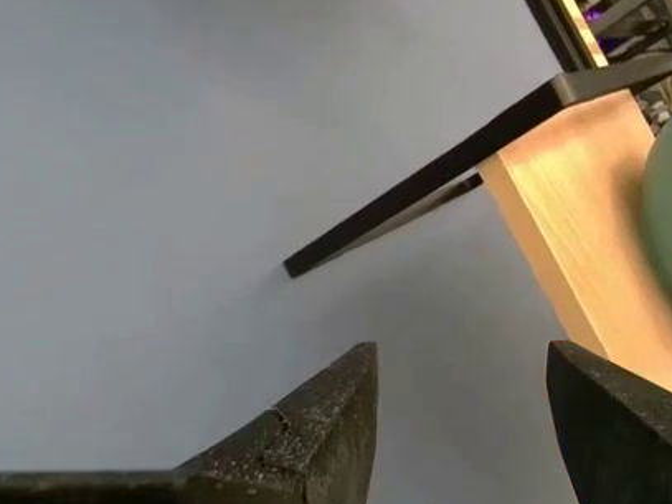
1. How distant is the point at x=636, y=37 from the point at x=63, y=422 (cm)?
223.7 centimeters or so.
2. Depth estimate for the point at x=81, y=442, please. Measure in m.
Roughly 0.229 meters.
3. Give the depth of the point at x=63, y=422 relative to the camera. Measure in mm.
That's 229 millimeters.
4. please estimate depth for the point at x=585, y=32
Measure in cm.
It's 71.0 centimeters away.
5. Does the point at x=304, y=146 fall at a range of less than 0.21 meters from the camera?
no
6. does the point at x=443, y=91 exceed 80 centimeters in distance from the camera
no
